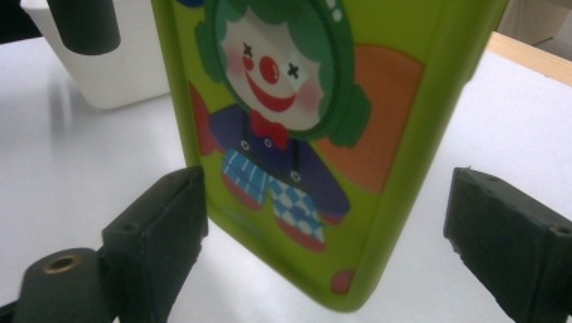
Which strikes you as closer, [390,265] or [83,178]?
[390,265]

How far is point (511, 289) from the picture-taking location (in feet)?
0.247

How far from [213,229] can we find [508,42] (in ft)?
1.398

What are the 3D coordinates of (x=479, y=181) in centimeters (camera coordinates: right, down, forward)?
(5.3, 0.6, 8.8)

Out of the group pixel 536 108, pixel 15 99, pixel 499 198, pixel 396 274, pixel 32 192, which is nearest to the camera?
pixel 499 198

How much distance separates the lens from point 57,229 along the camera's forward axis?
0.214 m

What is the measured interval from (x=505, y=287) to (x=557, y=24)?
7.623 ft

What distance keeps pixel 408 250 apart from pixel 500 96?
195 millimetres

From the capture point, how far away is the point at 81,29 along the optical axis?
154 mm

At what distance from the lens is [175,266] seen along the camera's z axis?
74 mm

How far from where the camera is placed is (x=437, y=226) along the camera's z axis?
19.9 centimetres

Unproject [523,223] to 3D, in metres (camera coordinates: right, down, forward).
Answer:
(0.053, 0.014, 0.071)

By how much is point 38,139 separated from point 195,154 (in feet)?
0.707

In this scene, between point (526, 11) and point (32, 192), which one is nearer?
point (32, 192)

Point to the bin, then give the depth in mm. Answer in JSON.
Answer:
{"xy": [107, 66], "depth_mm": 275}

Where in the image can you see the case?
(301, 118)

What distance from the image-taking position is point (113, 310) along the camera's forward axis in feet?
0.195

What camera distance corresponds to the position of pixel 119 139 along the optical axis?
275mm

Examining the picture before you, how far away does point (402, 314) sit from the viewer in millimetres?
164
